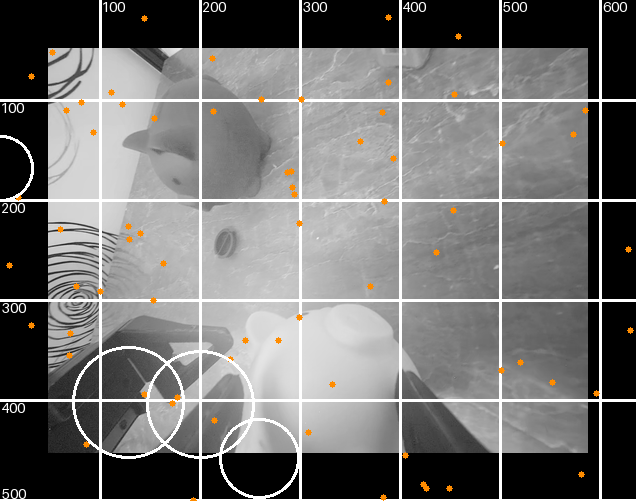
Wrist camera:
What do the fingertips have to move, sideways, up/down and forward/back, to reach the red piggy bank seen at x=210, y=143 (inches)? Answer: left: 3.9 inches; up: 3.0 inches; forward: 6.5 inches
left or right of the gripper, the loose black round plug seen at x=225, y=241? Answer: left
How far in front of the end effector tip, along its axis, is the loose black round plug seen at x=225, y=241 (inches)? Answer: 7.7 inches
